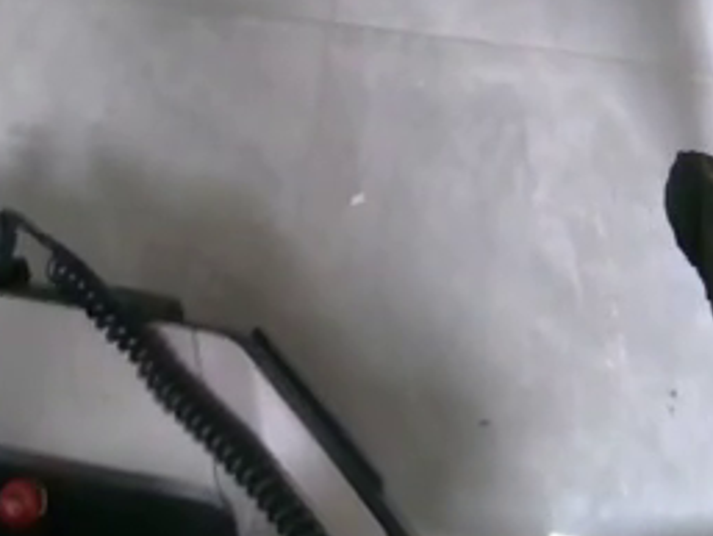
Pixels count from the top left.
1. Please verify whether the lens is less than 500 mm from the point at x=92, y=181. Write 1 for yes and 0 for no.
0
2. distance from the point at x=350, y=26 to the point at x=104, y=162 (millimeters)?
238 mm
3. Give me the depth of the point at x=608, y=398. [millimeters]
718 mm
4. What's the depth to the point at x=350, y=26 (millimeters)?
740 mm
5. Is the point at x=450, y=512 more than 500 mm from where the picture was taken? Write 1 for yes and 0 for no.
1
6. Tell me how far into the scene the point at x=104, y=162 sits, measured from the camera. [millimeters]
759 mm
7. Looking at this photo, what's the depth of the point at x=273, y=290 (millimeters)?
745 mm
